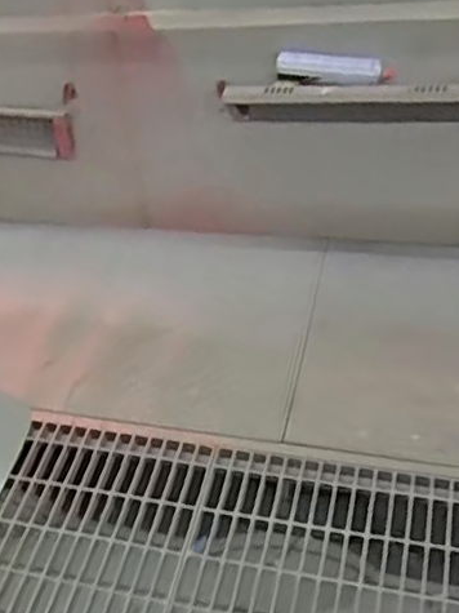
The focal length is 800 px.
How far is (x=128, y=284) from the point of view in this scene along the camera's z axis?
2.234 m

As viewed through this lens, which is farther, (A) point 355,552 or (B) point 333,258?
(B) point 333,258

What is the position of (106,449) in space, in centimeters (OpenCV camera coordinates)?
(-28.4, 33.1, 181.0)

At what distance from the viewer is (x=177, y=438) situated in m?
1.831

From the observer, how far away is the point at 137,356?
1976mm

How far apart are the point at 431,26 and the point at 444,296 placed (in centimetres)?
60.1

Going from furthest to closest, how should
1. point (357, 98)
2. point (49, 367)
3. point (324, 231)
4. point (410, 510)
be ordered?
point (324, 231) > point (49, 367) > point (357, 98) > point (410, 510)

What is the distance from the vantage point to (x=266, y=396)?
5.982 feet

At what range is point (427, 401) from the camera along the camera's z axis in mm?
1832

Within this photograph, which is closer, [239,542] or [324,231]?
[239,542]

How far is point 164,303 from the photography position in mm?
2232

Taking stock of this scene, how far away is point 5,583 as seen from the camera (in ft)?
5.886

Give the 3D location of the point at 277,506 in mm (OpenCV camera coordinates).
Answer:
(104, 432, 1715)

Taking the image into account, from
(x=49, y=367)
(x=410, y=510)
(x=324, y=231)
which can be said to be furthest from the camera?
(x=324, y=231)

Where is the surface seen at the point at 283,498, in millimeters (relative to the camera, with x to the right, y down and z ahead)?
(115, 417, 1724)

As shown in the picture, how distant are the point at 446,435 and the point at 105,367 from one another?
0.815m

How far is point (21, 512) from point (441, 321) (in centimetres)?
110.4

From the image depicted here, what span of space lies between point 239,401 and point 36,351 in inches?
23.70

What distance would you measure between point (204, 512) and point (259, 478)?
0.148m

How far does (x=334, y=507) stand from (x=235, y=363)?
1.333 ft

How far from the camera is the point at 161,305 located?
2.242 meters

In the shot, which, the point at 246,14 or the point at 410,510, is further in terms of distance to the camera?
the point at 246,14

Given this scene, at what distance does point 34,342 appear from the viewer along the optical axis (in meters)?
2.092
